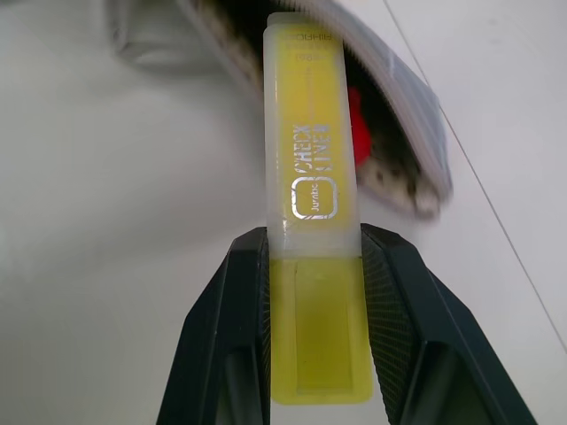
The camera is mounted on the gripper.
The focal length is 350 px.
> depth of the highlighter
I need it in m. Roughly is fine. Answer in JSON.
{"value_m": 0.10}
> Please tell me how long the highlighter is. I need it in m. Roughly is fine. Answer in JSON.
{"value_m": 0.11}
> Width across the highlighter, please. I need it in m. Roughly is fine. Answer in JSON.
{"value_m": 0.02}
